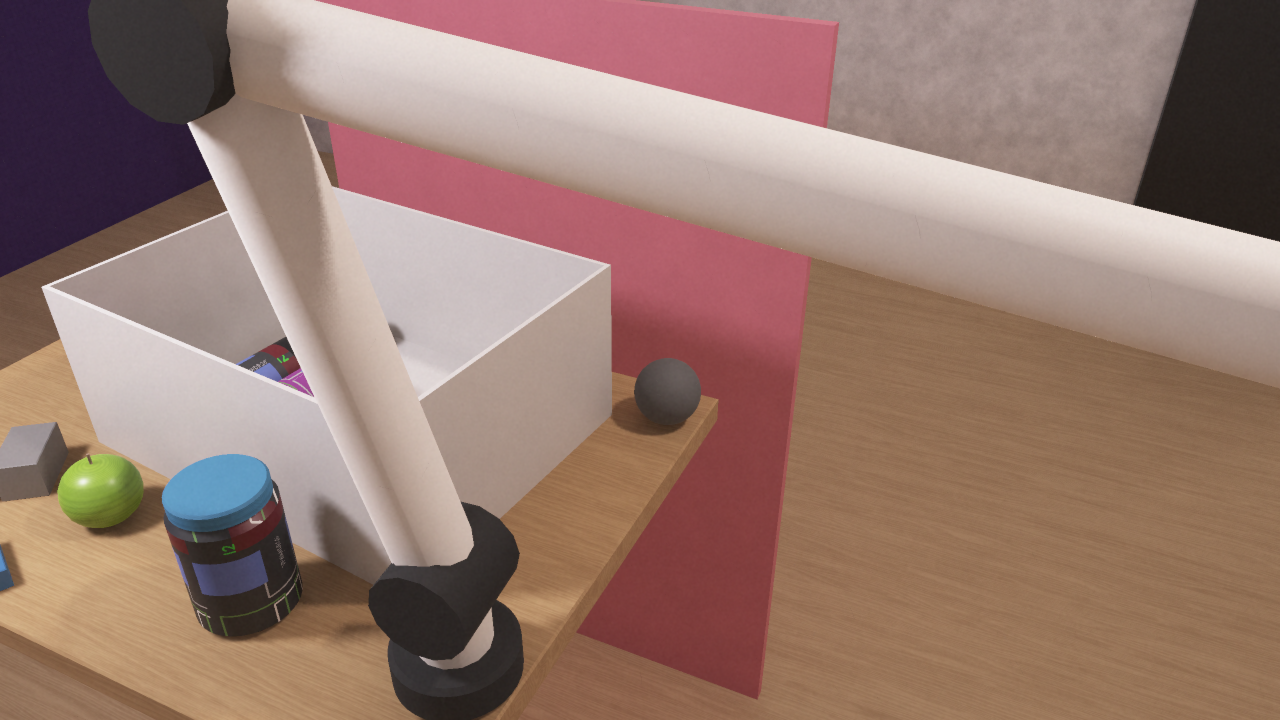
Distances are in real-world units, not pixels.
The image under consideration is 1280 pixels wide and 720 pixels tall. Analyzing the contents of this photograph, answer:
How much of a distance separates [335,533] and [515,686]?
0.199 metres

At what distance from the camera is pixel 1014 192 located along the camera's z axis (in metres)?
0.378

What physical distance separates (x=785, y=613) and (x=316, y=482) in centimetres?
126.0

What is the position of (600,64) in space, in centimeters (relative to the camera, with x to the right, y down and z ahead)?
(-4.9, -36.8, 117.9)

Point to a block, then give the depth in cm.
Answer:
(31, 461), 83.5 cm

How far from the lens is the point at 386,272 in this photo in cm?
104.2

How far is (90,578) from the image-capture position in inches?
30.21

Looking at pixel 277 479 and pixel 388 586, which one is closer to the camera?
pixel 388 586

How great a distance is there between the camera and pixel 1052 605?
183.4 centimetres

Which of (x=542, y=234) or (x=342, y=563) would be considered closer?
(x=342, y=563)

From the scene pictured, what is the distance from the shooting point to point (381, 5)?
4.176 ft

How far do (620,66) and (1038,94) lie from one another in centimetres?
202.2

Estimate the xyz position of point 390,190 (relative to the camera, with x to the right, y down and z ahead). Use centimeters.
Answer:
(-37.6, -25.5, 142.7)

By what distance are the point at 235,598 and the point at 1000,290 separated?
0.575 m

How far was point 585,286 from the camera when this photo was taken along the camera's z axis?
846 mm

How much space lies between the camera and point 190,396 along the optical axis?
2.555 ft

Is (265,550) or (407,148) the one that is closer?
(265,550)

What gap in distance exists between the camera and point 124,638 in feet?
2.347
